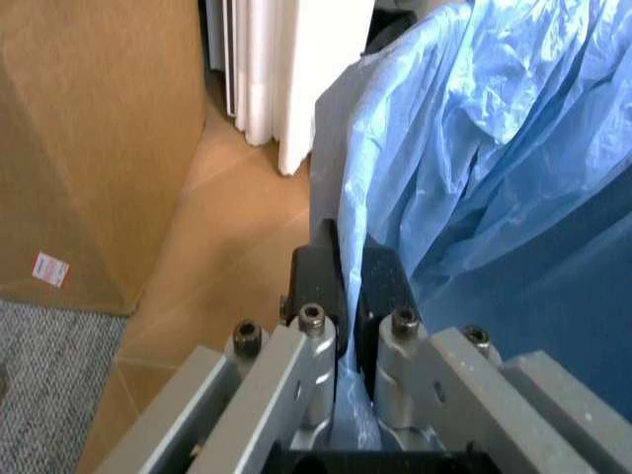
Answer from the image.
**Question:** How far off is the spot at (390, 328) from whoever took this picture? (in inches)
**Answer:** 3.6 in

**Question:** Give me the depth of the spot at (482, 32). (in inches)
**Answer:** 5.5 in

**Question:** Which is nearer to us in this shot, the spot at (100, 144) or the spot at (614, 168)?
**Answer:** the spot at (614, 168)

